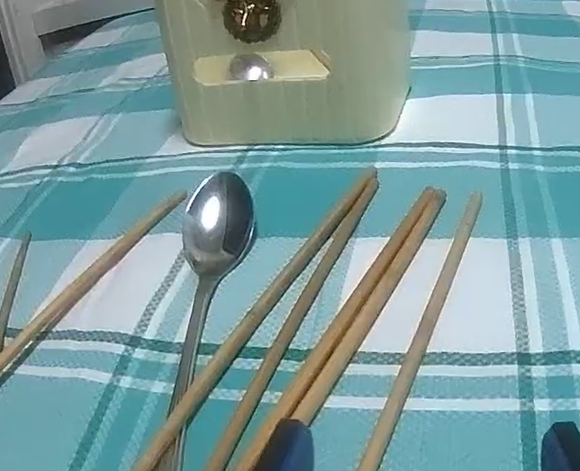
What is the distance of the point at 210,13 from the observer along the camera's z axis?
1.096 feet

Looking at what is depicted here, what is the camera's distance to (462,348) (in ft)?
0.689

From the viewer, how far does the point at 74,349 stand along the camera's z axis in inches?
9.89

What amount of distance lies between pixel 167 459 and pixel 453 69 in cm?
38.4

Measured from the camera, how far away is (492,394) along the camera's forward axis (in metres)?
0.189

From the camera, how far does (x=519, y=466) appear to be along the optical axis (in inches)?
6.40

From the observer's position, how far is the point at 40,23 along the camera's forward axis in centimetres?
90.7

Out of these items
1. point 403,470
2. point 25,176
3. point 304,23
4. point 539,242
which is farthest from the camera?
point 25,176

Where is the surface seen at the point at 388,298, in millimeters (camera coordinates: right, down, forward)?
(43, 28, 240)

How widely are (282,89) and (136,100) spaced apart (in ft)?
0.712

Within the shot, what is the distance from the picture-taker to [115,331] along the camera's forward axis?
25.6 centimetres

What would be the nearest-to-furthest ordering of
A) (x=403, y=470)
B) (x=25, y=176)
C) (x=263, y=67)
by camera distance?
(x=403, y=470) < (x=263, y=67) < (x=25, y=176)

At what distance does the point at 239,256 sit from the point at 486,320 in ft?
0.417

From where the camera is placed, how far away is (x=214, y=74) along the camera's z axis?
0.363 m

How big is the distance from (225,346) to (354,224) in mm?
99

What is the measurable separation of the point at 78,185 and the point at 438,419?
12.32 inches

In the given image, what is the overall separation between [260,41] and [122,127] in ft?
0.590

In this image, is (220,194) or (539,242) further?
(220,194)

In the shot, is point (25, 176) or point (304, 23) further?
point (25, 176)

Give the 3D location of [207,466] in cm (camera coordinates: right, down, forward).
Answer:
(-3.3, 8.1, 18.7)

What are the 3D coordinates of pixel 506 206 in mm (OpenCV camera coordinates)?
(115, -17, 280)

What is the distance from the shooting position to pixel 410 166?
0.327 metres

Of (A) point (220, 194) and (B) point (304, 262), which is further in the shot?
(A) point (220, 194)
